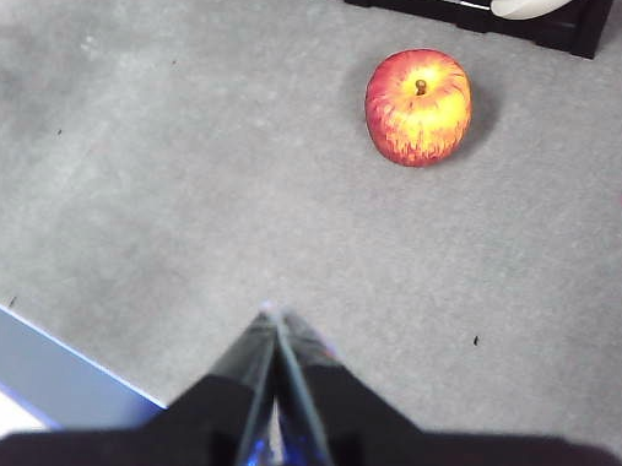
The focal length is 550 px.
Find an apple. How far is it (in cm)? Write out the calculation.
Position in the image: (418, 96)
Edge pixels: (418, 49), (418, 166)
Span in pixels = 166 - 49 = 117 px
Real span ≈ 7.7 cm
Distance from the camera = focal length * real span / span in pixels = 550 * 7.7 / 117 = 36.2 cm
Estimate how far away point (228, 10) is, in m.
0.515
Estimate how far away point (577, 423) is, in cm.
31.4
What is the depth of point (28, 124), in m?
0.522
